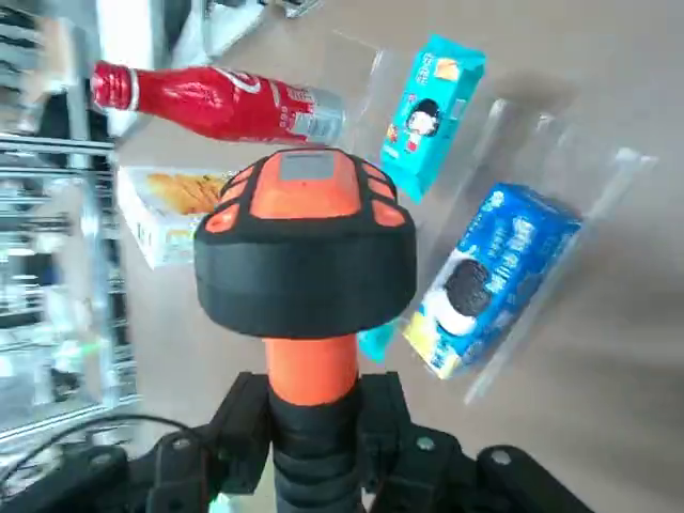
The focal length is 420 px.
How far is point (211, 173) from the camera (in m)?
0.380
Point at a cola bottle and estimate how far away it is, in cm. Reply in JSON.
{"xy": [214, 99], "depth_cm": 28.7}
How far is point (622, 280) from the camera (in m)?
0.345
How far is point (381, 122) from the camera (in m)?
0.374
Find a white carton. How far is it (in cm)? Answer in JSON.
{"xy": [175, 208], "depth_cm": 30.8}
